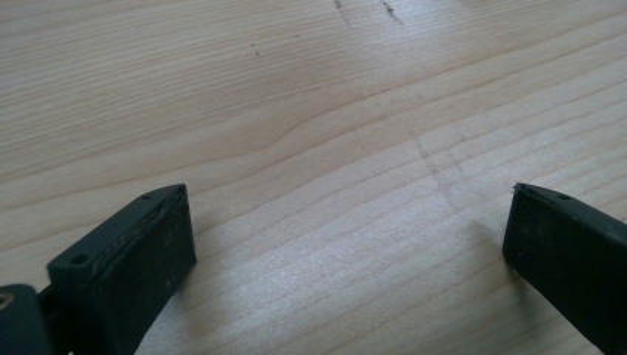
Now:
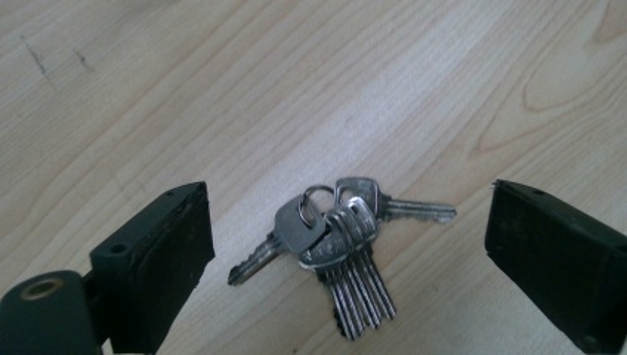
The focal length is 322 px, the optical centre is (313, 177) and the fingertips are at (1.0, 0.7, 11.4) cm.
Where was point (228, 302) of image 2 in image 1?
out of view
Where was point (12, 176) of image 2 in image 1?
[267, 92]
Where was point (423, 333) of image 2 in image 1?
out of view
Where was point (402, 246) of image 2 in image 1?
out of view
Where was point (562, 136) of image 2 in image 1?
out of view
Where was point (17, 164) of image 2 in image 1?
[277, 81]
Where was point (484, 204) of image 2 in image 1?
out of view
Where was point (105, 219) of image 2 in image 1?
[393, 186]
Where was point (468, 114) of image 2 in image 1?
out of view
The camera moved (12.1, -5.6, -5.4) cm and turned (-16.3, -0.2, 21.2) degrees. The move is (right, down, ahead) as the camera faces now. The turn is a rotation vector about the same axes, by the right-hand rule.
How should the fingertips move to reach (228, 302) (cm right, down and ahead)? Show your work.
Same point in image 1: out of view, so can't triangulate
Depth ≈ 14.2 cm
Right of the camera = (x - centre x) · depth / focal length = (228 - 313) · 14.2 / 322 = -3.7 cm
Down from the camera = (y - centre y) · depth / focal length = (302 - 177) · 14.2 / 322 = 5.5 cm
From the fingertips = (right, down, depth) - fingertips = (-3.7, 5.5, 14.2) - (1.0, 0.7, 11.4) = (-4.7, 4.8, 2.8) cm
Between the fingers? no
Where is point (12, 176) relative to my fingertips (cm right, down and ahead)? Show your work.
Same point in image 1: (267, 92)
Lens distortion: small
Without the rotation = (267, 92) rotated by (16.3, 0.2, -21.2) degrees = (214, 12)
Disparity in x = 214 - 12 = 202 px
Pixels from centre = 214 - 313 = -99 px
Depth = (focal length · move right - pixels from centre · move ahead) / disparity = (322 · 12.1 - (-99) · (-5.4)) / 202 = (3896.2 - 534.6) / 202 = 3361.6 / 202 = 16.6 cm
Right of the camera ≈ -15.7 cm
Down from the camera ≈ -0.1 cm
From the fingertips = (right, down, depth) - fingertips = (-15.7, -0.1, 16.6) - (1.0, 0.7, 11.4) = (-16.7, -0.8, 5.2) cm
Between the fingers? no
